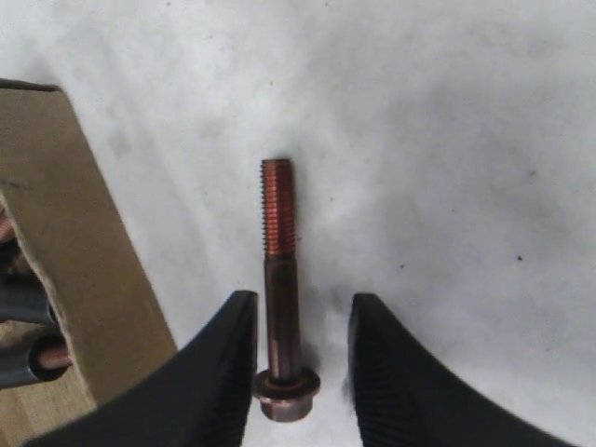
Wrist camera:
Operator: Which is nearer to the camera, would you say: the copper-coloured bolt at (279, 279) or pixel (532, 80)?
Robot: Pixel (532, 80)
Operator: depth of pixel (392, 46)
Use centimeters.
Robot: 11.4 centimeters
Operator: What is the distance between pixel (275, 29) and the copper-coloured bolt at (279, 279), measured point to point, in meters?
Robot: 0.069 meters
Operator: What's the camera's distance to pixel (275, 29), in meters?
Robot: 0.127 meters
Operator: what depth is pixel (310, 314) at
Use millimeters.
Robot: 137 millimeters
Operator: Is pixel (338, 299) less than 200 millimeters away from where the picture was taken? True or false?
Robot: True
